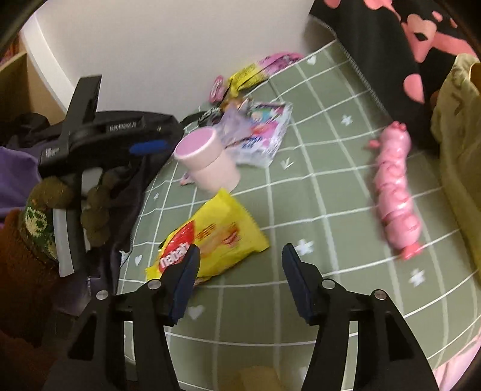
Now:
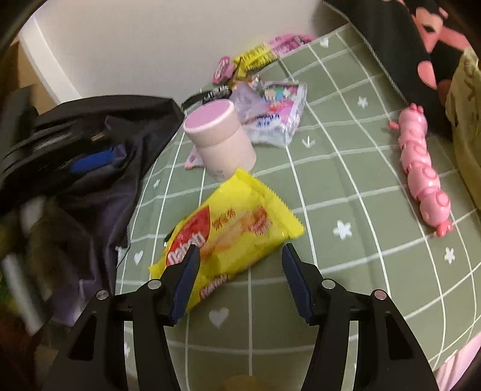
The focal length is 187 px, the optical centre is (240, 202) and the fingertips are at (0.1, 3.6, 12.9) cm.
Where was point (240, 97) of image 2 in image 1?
[231, 118]
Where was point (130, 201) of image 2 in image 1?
[134, 211]
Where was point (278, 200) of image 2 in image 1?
[249, 218]
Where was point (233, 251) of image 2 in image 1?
[210, 259]
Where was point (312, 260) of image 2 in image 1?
[276, 270]
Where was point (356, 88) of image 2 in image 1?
[340, 107]
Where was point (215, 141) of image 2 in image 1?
[201, 166]
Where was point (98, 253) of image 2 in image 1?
[105, 255]
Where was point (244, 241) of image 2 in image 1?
[219, 252]
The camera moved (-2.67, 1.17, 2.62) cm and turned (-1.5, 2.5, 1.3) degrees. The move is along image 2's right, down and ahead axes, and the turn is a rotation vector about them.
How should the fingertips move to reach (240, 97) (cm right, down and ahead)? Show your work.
Match in image 1: (231, 118)
Lens distortion: too large to triangulate
Estimated depth ≈ 20.7 cm
Right of the camera ≈ 0.0 cm
Down from the camera ≈ -13.1 cm
From the fingertips = (right, down, depth) - fingertips = (0.0, -13.1, 20.7) - (0.1, 3.6, 12.9) = (-0.1, -16.7, 7.8) cm
Between the fingers? no
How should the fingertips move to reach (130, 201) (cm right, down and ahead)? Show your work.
Match in image 1: (134, 211)
Lens distortion: too large to triangulate
Estimated depth ≈ 20.9 cm
Right of the camera ≈ -14.1 cm
Down from the camera ≈ -0.1 cm
From the fingertips = (right, down, depth) - fingertips = (-14.1, -0.1, 20.9) - (0.1, 3.6, 12.9) = (-14.2, -3.7, 8.0) cm
Between the fingers? no
